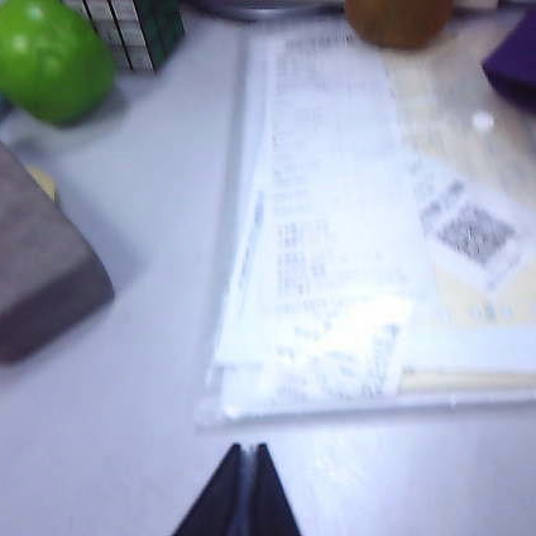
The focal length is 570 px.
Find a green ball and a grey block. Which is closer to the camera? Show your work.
Green ball: at (43, 56), depth ≈ 34.2 cm
Grey block: at (18, 276), depth ≈ 26.0 cm
Depths: 26.0 < 34.2
Closer to the camera: grey block
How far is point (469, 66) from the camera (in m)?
0.373
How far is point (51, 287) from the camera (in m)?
0.260
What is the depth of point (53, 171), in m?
0.362
